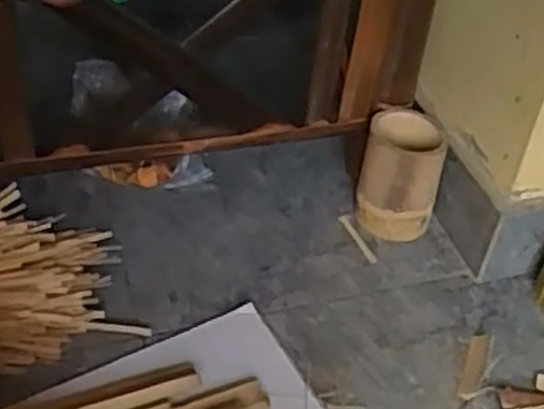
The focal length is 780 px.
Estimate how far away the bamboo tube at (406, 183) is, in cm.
88.3
